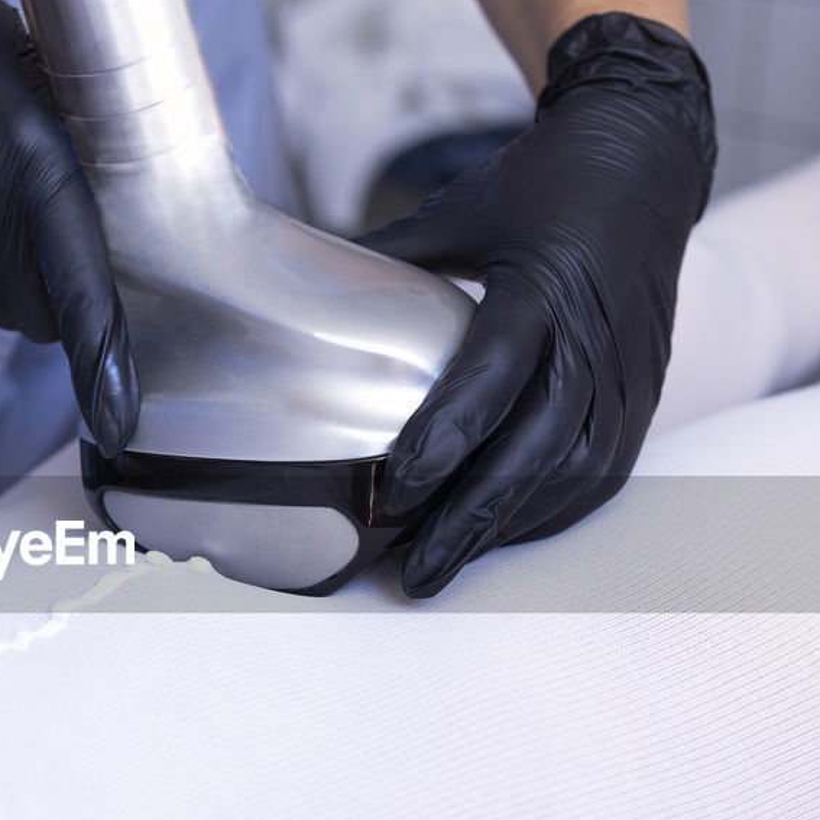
**please estimate depth for the surface at (576, 411)
In cm, please. Digits only.**
61.8

**please estimate depth for the black nitrile glove @ (556, 297)
In cm, please. Digits only.**
62.0

**please estimate depth for the surface at (33, 133)
In cm, please. Digits only.**
62.6

**please estimate depth for the surface at (495, 772)
In cm, please. Digits only.**
57.5

**please estimate depth for the surface at (240, 483)
In cm, please. Digits only.**
59.2

**Distance from the surface at (33, 133) to the black nitrile glove @ (556, 297), in cm? Digits only.**
15.8

